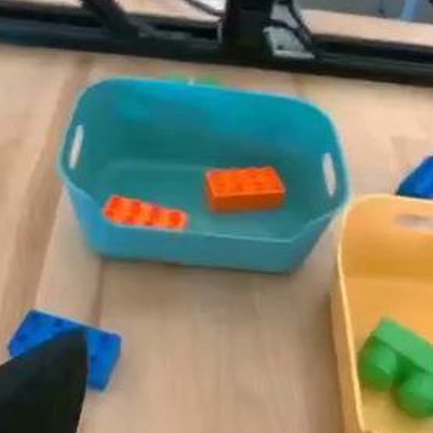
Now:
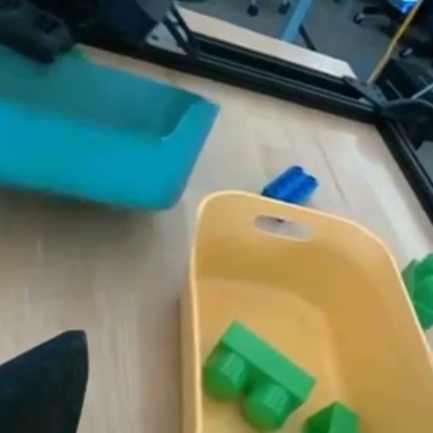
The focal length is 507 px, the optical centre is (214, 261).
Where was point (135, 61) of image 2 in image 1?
[264, 73]
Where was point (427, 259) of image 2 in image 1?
out of view
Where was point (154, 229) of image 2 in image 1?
hidden
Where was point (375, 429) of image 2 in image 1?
out of view
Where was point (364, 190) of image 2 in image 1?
out of view
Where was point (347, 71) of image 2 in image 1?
out of view
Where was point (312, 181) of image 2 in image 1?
out of view
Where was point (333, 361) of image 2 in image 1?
out of view
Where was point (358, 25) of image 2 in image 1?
out of view
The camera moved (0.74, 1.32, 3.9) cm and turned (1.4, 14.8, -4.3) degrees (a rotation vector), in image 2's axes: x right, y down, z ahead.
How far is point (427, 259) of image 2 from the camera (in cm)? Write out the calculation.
Same point in image 1: out of view, so can't triangulate
Depth ≈ 44.1 cm
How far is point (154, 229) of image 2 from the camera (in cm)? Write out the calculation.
Same point in image 1: hidden, so can't triangulate
Depth ≈ 39.0 cm
